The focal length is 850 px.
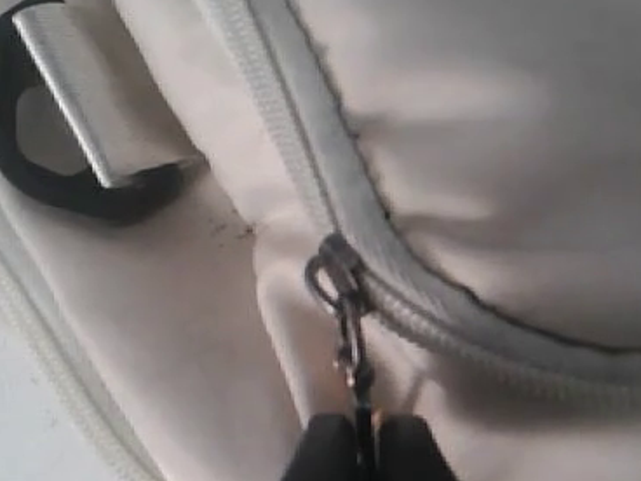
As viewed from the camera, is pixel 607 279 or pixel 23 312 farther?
pixel 23 312

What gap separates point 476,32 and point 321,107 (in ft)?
0.088

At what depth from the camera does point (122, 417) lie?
160 mm

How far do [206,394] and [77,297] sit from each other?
0.100 ft

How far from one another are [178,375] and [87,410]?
0.020 m

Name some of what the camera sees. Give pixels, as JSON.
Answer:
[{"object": "black D-ring", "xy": [61, 133]}]

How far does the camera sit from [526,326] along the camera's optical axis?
13.2 cm

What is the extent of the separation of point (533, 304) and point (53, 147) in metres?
0.102

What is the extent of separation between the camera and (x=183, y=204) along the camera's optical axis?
175 mm

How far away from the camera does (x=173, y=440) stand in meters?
0.152

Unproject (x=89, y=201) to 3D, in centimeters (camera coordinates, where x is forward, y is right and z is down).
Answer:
(16.7, -4.4, -0.7)

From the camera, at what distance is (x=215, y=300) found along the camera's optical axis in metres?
0.166

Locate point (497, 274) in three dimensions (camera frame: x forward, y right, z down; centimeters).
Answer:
(13.2, 2.7, 0.5)

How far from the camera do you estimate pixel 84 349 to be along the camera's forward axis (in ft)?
0.530

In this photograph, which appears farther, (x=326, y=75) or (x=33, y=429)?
(x=33, y=429)

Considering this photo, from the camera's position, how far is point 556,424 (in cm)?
13.6

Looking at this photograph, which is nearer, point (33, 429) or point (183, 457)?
point (183, 457)

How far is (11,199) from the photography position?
17.0cm
